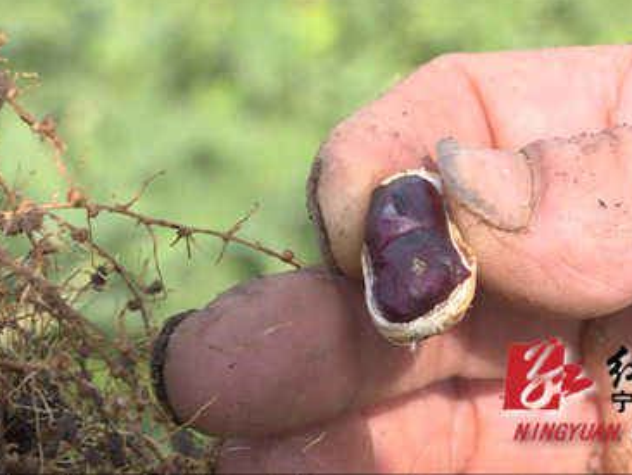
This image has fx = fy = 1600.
The breadth of the dark purple peanut kernel @ (415, 275) is about 1cm.
